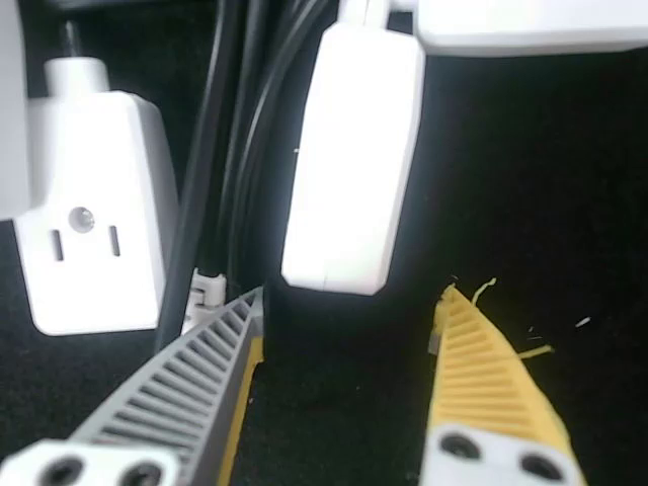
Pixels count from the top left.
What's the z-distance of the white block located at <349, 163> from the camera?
The camera is 8.2 centimeters from the white block located at <349, 163>.
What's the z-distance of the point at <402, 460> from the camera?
The camera is 13.6 centimeters from the point at <402, 460>.
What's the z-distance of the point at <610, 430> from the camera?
The camera is 13.3 centimeters from the point at <610, 430>.
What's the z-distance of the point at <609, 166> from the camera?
The camera is 11.3 centimeters from the point at <609, 166>.
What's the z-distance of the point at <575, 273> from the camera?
The camera is 12.1 centimeters from the point at <575, 273>.
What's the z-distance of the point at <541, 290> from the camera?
The camera is 12.2 centimeters from the point at <541, 290>.
